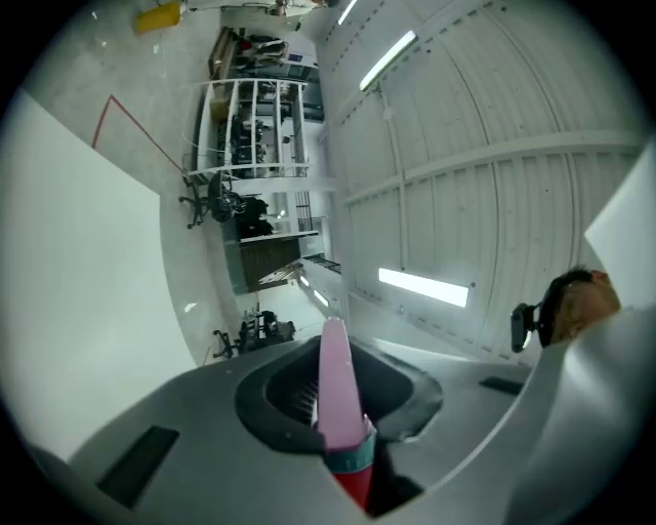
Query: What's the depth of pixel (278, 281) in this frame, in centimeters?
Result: Somewhere near 449 cm.
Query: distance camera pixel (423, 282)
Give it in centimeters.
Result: 150 cm, roughly.
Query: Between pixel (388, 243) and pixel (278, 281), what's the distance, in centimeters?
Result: Roughly 338 cm.
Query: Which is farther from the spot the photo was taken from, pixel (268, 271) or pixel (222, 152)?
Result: Probably pixel (268, 271).
